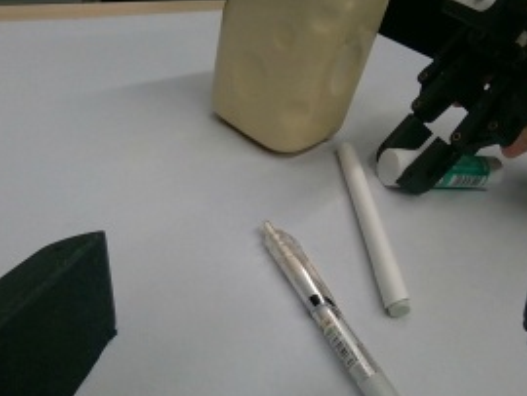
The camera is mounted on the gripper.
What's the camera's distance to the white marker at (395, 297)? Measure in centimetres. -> 20.3
